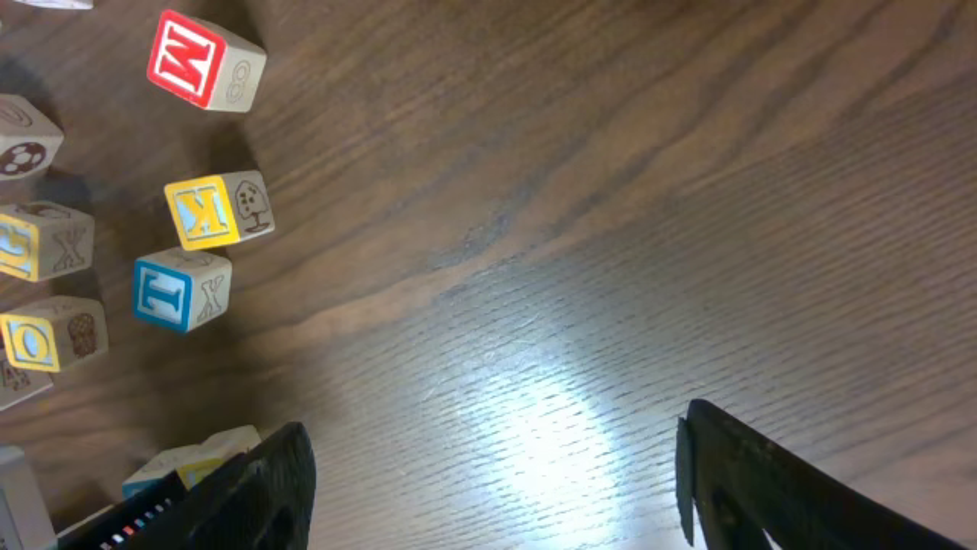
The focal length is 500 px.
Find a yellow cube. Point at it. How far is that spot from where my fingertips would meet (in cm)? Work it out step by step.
Where the fingertips would meet: pixel (482, 454), depth ~ 9.5 cm
Yellow cube: pixel (219, 203), depth ~ 21.5 cm
Forward = object depth - fingertip depth = 21.5 - 9.5 = 12.0 cm
Right of the fingertips ~ -11.5 cm
Down from the fingertips ~ -6.5 cm
Total distance = sqrt(forward**2 + right**2 + down**2) = sqrt(12.0**2 + (-11.5)**2 + (-6.5)**2) = 17.8 cm
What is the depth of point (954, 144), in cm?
19.6
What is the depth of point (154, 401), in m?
0.288
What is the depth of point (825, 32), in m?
0.193
